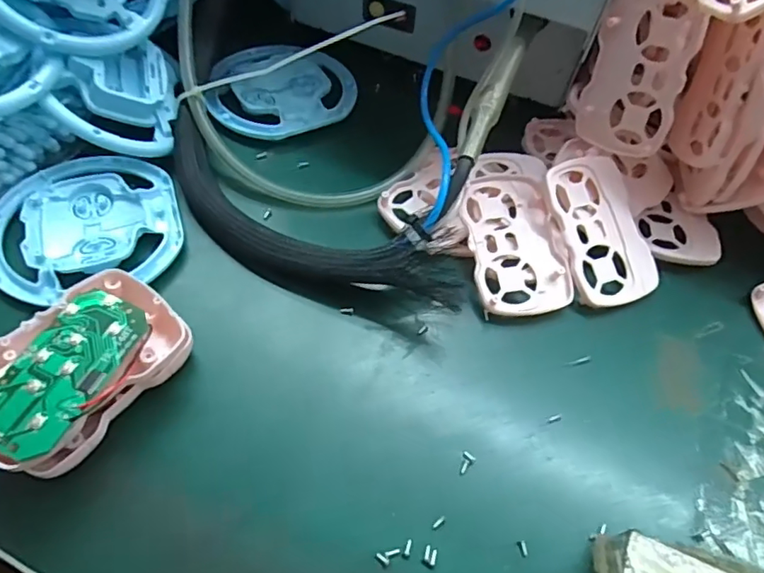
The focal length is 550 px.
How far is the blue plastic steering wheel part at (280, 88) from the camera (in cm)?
38.8
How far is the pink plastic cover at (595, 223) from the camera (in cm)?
32.2
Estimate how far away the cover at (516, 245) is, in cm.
32.1
